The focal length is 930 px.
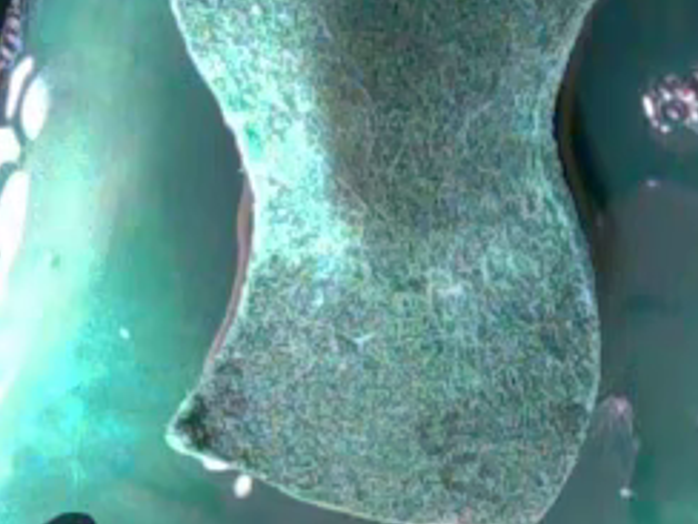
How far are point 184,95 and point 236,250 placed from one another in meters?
0.030

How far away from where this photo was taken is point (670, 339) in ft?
0.542

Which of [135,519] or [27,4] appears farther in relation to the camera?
[135,519]

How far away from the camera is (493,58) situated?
131 mm

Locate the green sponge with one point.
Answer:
(401,124)

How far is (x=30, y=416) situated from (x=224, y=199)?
0.068m

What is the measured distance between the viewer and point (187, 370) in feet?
0.623

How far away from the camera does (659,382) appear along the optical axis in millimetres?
169

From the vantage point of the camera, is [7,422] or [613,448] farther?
[7,422]

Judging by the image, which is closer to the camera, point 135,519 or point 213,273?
point 213,273

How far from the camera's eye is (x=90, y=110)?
0.559 ft

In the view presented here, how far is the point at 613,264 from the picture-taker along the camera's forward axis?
0.531ft

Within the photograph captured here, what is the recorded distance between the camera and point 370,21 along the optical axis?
13.2cm

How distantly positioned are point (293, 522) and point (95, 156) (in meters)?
0.086

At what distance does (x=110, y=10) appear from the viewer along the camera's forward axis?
16.2 centimetres

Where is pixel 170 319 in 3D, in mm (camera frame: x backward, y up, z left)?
(-186, -11, 34)

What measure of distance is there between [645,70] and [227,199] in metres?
0.077

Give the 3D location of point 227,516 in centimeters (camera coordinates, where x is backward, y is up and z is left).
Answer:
(-20.3, -5.4, 2.5)
